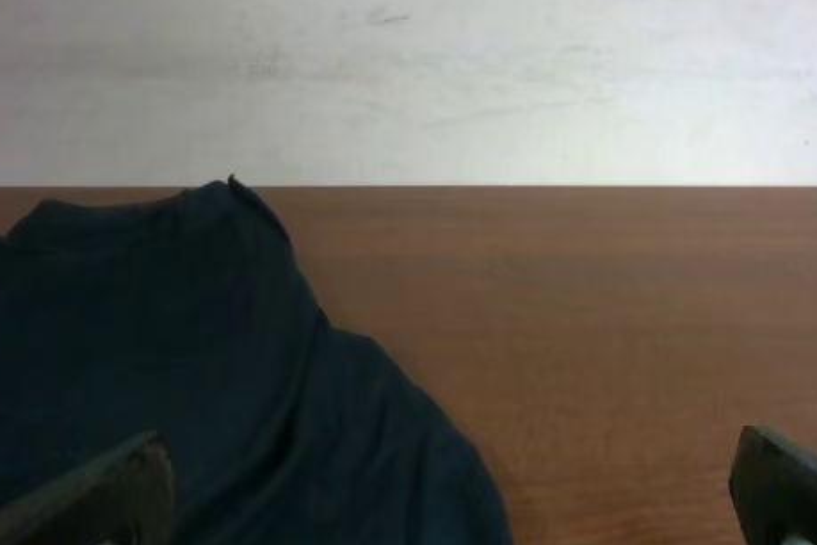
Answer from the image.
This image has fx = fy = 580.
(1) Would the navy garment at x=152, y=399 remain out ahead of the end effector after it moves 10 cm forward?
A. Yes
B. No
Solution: A
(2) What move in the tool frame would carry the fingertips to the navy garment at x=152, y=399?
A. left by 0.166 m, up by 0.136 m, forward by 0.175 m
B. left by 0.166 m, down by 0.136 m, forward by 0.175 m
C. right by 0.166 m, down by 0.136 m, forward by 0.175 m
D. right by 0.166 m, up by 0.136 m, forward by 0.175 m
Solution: B
